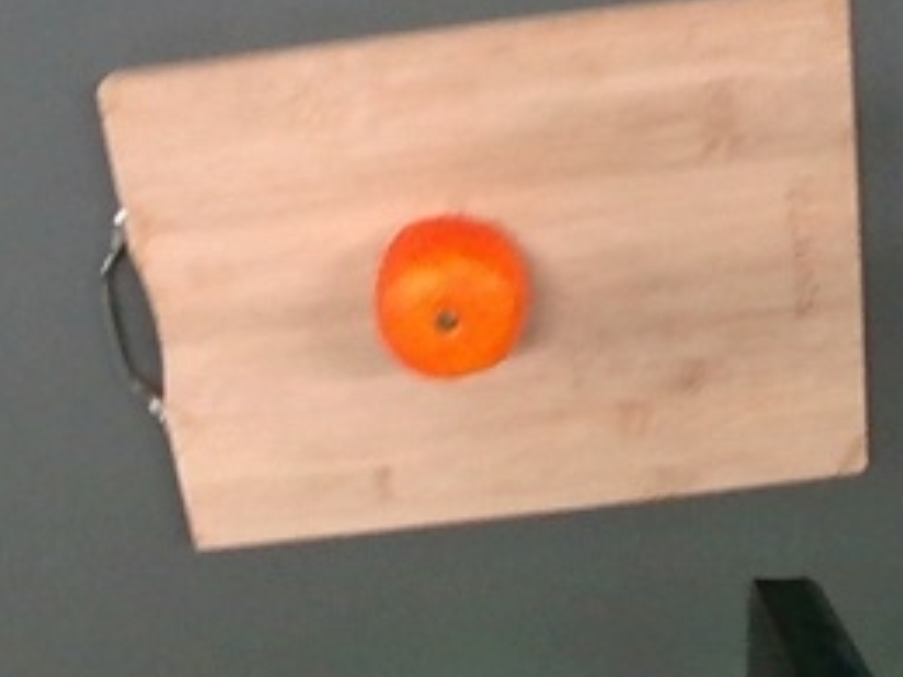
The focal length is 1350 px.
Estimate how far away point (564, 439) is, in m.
0.648
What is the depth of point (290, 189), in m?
0.611
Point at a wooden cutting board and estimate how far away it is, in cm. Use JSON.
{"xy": [661, 147], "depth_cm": 60.5}
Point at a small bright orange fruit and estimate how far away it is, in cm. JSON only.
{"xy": [453, 269], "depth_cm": 56.7}
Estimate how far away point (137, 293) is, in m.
0.636
